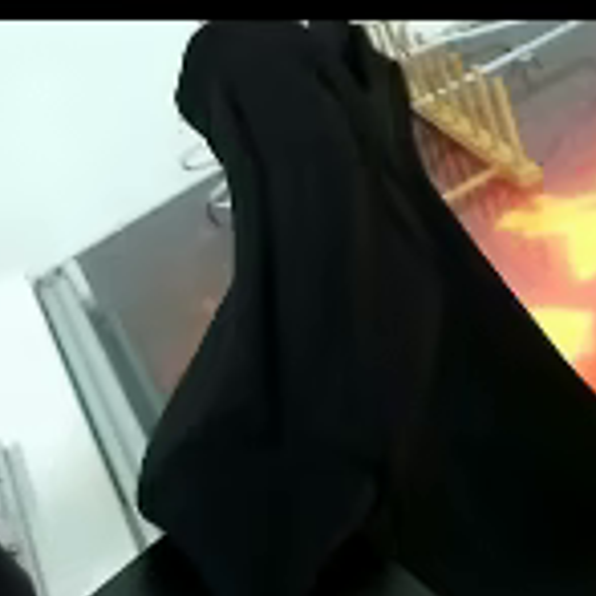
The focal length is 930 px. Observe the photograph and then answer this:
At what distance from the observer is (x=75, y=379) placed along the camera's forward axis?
3.020ft

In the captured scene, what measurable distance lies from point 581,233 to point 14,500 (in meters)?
0.539

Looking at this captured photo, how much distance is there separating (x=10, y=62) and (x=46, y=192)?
15.8 cm

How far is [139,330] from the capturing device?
949 millimetres

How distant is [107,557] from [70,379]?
267 millimetres

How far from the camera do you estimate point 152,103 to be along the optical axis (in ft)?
3.894

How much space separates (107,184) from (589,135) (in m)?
0.590

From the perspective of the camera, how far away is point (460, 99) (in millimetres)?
1035

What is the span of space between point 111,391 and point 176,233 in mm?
267

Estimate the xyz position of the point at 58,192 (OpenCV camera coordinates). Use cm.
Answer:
(-30.0, -13.2, 117.7)

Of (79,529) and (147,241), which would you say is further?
(147,241)

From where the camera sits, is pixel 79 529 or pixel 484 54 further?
pixel 484 54

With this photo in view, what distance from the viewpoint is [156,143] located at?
1.208m

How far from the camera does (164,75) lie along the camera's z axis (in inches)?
46.44

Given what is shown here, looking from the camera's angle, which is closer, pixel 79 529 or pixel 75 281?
pixel 79 529

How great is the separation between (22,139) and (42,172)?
4.6 cm

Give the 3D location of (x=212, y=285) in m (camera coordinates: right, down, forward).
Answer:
(-0.088, -0.012, 0.967)

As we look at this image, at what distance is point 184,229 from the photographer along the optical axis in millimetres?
1089

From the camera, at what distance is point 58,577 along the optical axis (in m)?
0.699

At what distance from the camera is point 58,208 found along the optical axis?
1185 mm

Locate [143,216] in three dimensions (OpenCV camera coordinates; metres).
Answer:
(-0.190, -0.099, 1.157)
